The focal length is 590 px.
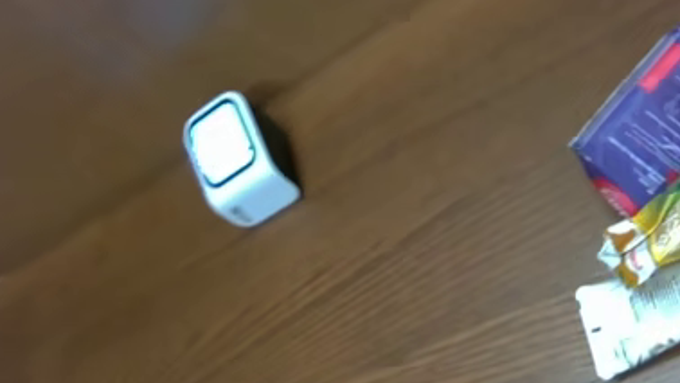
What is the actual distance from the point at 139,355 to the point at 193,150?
260 millimetres

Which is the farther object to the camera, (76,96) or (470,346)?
(76,96)

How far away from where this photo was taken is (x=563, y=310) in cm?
44.5

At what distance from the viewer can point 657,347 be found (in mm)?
368

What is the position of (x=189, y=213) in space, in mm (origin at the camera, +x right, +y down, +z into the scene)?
(-189, 29, 763)

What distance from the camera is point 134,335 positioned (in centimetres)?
73.9

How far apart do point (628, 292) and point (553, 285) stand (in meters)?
0.067

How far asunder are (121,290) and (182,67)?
0.304 meters

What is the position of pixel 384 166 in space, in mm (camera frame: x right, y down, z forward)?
(47, -25, 607)

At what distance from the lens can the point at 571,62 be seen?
0.526 metres

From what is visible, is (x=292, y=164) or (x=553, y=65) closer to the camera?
(x=553, y=65)

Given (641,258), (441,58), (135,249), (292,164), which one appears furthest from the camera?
(135,249)

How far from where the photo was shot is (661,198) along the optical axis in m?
0.371

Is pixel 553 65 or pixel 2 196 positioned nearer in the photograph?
pixel 553 65

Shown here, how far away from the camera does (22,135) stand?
76.1 cm

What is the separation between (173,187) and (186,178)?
24 mm

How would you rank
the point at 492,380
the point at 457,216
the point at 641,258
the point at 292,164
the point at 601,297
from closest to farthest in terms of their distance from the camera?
1. the point at 641,258
2. the point at 601,297
3. the point at 492,380
4. the point at 457,216
5. the point at 292,164

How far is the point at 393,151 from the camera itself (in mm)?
608

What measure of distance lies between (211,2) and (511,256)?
40.9 cm

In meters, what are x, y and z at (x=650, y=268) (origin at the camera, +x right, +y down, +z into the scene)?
(0.198, 0.049, 0.352)

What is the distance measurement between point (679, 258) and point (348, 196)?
0.341 meters

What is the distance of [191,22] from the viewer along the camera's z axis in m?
0.661

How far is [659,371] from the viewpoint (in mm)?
388
